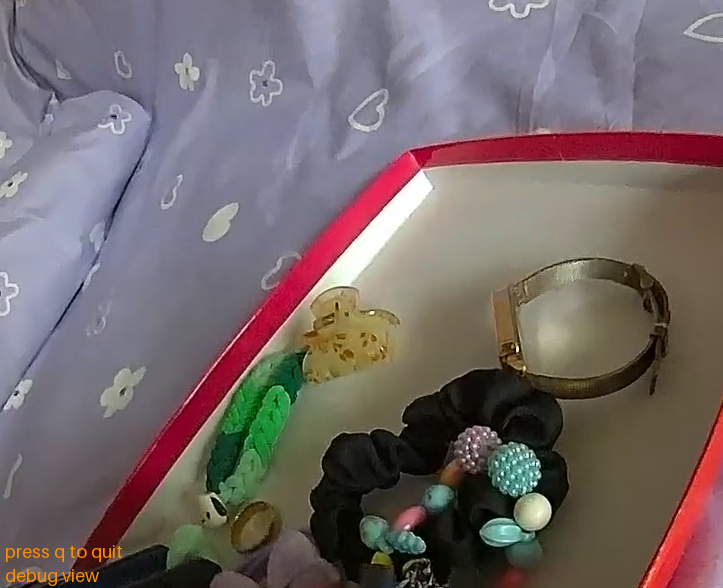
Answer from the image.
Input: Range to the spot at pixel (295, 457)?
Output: 21.4 cm
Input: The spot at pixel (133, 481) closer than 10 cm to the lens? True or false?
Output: False
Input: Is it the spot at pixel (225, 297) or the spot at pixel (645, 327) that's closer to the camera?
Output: The spot at pixel (645, 327)
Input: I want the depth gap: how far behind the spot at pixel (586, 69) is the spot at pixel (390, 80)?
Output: 9.1 cm
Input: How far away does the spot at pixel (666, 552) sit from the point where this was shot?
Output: 9.1 cm
